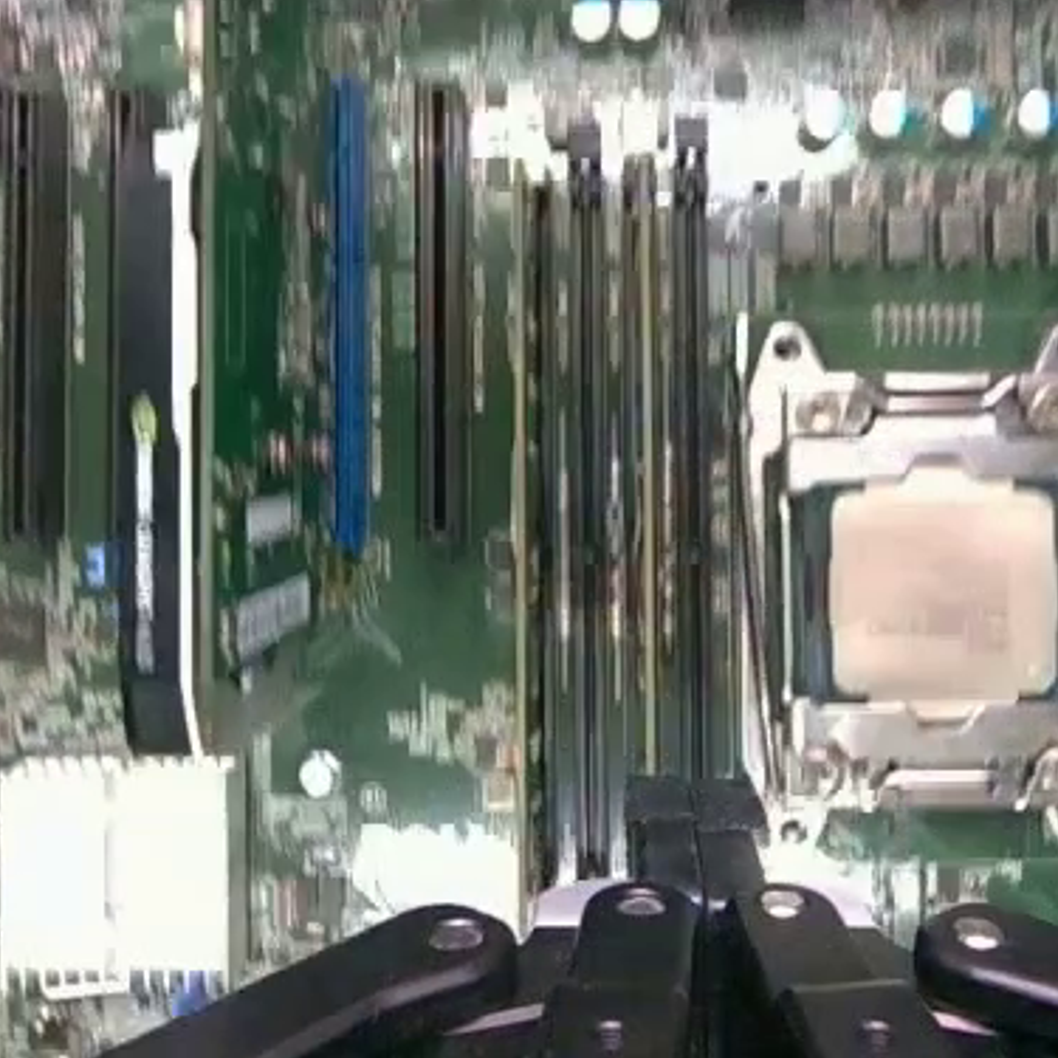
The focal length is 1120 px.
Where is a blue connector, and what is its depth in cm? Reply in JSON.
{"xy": [348, 311], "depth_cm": 21.6}
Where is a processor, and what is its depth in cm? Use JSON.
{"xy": [940, 591], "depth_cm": 21.2}
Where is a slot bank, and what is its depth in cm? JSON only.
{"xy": [619, 557], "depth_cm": 21.9}
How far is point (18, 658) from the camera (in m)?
0.221
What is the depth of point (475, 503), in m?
0.221
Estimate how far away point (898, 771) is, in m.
0.213
